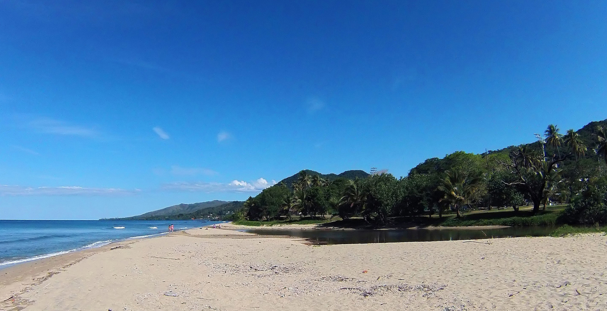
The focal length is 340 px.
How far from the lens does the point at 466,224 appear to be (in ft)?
144

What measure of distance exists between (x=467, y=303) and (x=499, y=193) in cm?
4567

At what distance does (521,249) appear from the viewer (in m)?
16.3

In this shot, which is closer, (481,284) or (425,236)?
(481,284)

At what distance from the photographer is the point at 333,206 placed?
66.4 m

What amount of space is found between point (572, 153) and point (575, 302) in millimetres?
75392

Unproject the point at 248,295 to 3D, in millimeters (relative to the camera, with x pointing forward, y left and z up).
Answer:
(10304, 1617, -4166)

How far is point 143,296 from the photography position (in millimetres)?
10884

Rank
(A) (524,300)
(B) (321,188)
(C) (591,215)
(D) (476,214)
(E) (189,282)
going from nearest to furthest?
(A) (524,300)
(E) (189,282)
(C) (591,215)
(D) (476,214)
(B) (321,188)

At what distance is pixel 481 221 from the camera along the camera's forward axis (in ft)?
141

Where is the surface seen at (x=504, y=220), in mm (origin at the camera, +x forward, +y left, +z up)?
(41575, -24668, -8014)

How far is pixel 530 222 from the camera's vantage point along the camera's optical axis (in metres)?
38.6

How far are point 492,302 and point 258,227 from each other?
211ft

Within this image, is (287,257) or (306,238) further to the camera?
(306,238)

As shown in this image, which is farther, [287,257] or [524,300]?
[287,257]

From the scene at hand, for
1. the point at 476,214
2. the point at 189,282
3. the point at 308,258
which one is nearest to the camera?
the point at 189,282

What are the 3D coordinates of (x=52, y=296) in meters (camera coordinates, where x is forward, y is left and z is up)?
(11.95, 8.52, -4.80)

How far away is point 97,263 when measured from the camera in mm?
19938

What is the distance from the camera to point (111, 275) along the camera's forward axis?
15462 millimetres

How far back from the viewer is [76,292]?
1229cm

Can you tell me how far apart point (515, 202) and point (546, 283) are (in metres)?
41.6

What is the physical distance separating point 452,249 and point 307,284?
10114 mm

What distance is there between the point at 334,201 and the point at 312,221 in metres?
12.0
